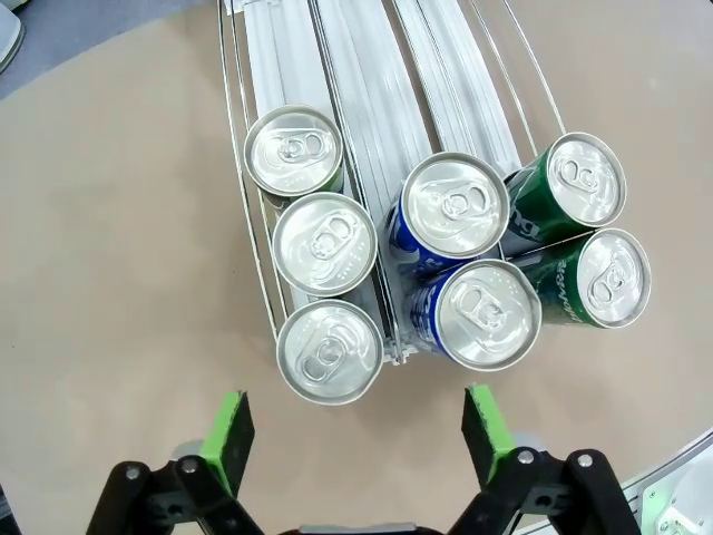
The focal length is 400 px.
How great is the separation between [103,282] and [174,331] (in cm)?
8.8

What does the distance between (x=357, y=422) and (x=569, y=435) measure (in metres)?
0.195

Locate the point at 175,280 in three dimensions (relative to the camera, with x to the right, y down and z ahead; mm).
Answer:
(-156, 9, 318)

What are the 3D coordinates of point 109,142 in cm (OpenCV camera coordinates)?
(-24.5, -12.6, 32.8)

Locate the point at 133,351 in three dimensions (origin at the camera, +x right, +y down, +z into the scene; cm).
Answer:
(-20.0, 7.2, 31.3)

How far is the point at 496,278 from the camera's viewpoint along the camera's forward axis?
6.92 inches

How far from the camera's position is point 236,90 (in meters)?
0.331

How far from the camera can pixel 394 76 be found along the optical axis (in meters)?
0.325

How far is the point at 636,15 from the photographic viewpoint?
0.342 m

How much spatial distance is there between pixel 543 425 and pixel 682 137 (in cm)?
35.3

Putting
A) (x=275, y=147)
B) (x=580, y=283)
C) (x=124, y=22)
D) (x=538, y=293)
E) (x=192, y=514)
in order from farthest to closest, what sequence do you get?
(x=124, y=22)
(x=538, y=293)
(x=275, y=147)
(x=580, y=283)
(x=192, y=514)

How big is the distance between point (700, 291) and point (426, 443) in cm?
33.3

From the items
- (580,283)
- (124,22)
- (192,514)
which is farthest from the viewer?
(124,22)

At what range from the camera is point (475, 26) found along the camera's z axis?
0.336m

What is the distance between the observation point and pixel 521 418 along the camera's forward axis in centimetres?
31.0

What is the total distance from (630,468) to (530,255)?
27.1cm

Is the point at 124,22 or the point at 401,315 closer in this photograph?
the point at 401,315

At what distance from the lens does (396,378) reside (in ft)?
1.026

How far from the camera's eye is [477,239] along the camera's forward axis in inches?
6.99

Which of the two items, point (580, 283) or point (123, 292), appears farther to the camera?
point (123, 292)

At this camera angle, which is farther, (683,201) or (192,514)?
(683,201)

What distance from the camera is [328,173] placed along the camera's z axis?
0.201 meters

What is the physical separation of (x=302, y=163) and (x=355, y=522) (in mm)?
294
